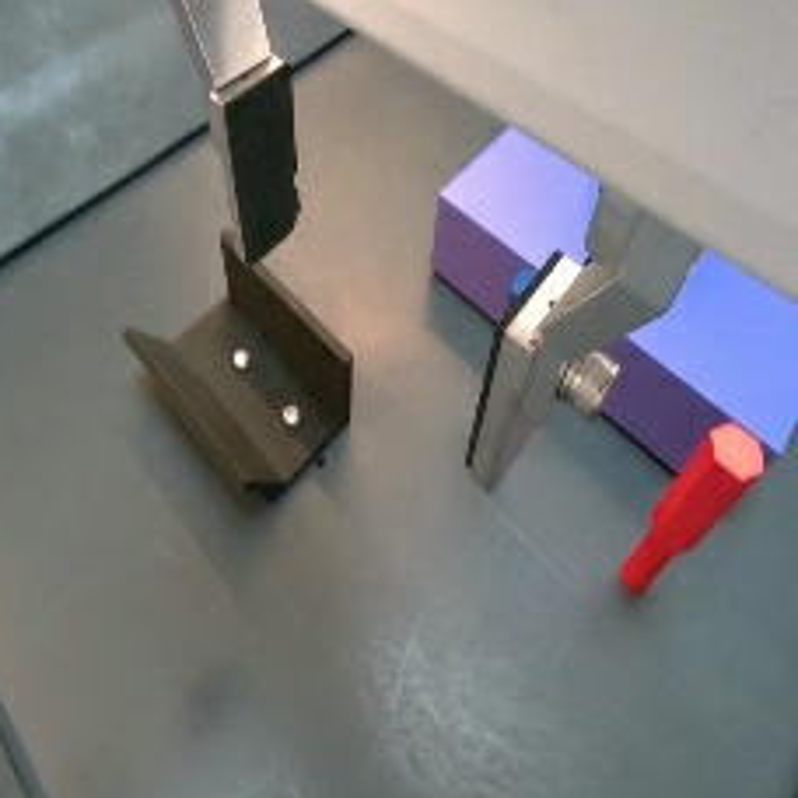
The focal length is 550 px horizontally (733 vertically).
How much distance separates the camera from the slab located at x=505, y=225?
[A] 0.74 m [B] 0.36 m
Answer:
[B] 0.36 m
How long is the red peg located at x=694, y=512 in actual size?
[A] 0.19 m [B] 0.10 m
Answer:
[B] 0.10 m
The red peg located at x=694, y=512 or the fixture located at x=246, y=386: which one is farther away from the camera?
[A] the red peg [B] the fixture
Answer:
[B] the fixture
